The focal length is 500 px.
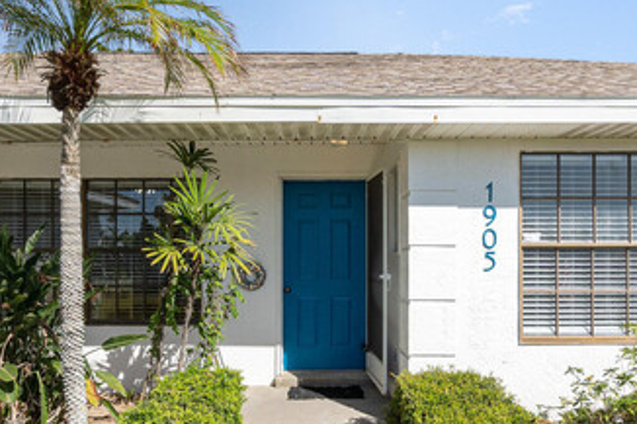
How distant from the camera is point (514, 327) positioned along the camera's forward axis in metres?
4.88

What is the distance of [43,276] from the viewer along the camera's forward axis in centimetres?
483

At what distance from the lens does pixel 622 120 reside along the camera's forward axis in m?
4.57

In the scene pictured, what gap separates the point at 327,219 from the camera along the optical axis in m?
6.40

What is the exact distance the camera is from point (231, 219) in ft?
16.7

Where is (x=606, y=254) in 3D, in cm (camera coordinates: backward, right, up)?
(-499, 297, -46)

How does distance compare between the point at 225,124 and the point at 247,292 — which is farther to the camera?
the point at 247,292

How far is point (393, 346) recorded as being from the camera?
5.38 metres

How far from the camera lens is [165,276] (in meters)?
6.20

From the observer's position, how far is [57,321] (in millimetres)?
4800

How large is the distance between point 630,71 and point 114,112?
20.8 feet

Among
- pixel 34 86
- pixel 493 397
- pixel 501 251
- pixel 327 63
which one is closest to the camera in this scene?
pixel 493 397

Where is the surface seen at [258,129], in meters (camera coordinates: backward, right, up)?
(-5.27, -0.59, 0.80)

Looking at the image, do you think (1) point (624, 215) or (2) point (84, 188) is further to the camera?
(2) point (84, 188)

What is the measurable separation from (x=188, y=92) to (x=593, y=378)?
192 inches

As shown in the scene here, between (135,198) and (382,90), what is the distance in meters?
3.36

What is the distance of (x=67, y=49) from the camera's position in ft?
14.1

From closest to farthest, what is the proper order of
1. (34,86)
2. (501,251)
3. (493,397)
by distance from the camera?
(493,397) < (501,251) < (34,86)

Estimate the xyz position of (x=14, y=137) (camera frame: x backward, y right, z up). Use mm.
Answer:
(-5905, -3378, 788)

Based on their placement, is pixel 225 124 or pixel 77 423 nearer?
pixel 77 423

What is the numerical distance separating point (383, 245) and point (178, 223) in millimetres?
2211

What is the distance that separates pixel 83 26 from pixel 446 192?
3479 millimetres

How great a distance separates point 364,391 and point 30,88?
500 cm
